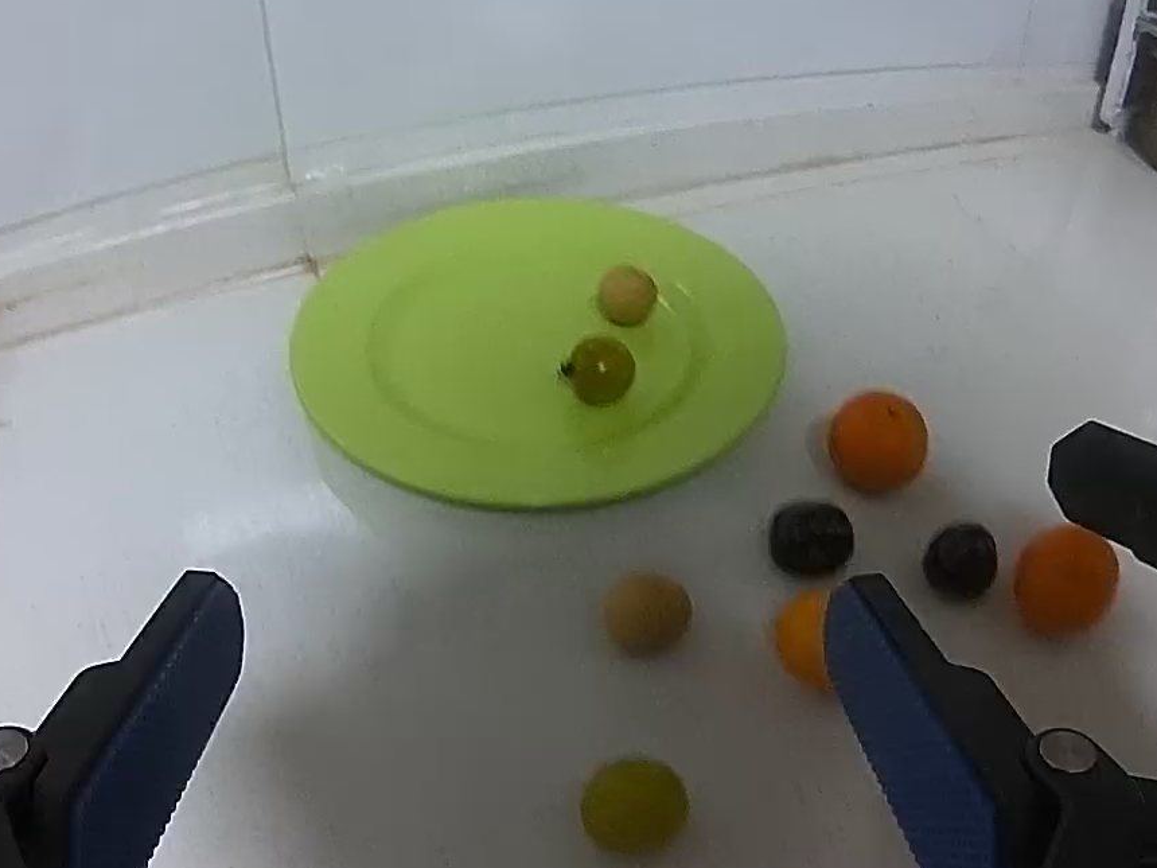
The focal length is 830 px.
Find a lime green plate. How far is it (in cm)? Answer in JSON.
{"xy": [436, 443], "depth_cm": 31.5}
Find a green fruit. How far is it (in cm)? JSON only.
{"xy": [604, 372], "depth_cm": 33.1}
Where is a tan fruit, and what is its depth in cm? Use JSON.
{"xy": [627, 295], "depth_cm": 37.4}
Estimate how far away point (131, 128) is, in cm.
37.1
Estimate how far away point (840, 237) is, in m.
0.462
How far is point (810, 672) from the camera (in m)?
0.231
